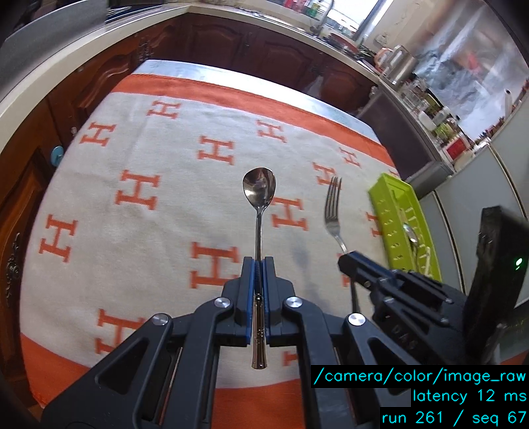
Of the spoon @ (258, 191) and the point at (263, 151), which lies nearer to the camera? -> The spoon @ (258, 191).
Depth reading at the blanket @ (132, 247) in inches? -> 6.2 in.
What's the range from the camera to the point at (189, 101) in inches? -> 11.2 in.
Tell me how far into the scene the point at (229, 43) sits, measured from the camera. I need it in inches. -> 28.3 in.
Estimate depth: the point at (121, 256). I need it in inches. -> 5.9 in.
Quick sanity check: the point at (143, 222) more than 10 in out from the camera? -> No.
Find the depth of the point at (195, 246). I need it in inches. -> 7.2 in.
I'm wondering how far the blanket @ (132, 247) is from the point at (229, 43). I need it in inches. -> 38.8 in.
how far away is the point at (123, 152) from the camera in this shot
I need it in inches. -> 7.9 in.
